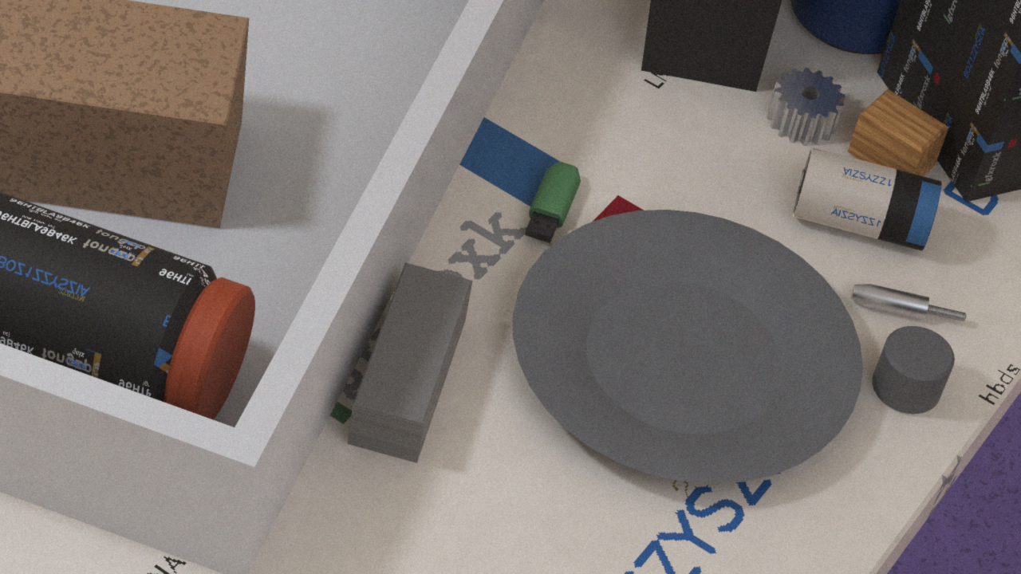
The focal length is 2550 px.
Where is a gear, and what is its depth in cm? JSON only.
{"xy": [806, 106], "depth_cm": 119.2}
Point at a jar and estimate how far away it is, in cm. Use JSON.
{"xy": [120, 308], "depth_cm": 99.8}
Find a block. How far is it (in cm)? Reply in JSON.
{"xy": [897, 135], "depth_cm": 117.4}
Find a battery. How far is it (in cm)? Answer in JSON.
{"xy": [867, 198], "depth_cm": 114.4}
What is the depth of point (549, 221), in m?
1.138
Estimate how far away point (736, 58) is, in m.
1.207
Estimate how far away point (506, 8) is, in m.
1.146
